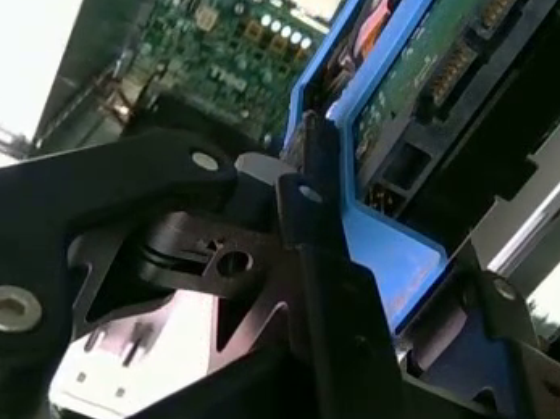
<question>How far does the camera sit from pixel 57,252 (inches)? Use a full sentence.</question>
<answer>Pixel 57,252 has a depth from the camera of 3.1 in.</answer>
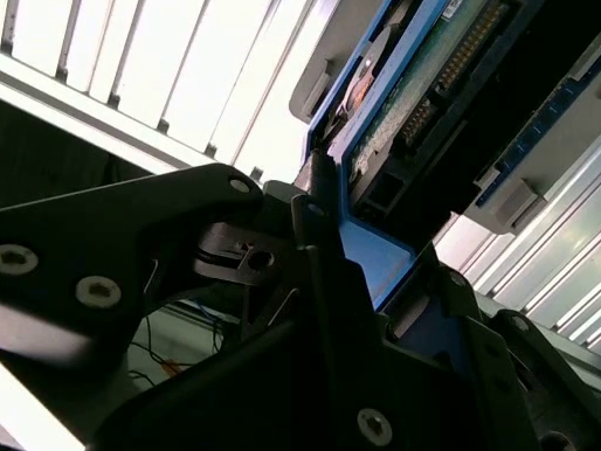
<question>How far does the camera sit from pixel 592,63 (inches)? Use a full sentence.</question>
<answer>Pixel 592,63 has a depth from the camera of 11.2 in.</answer>
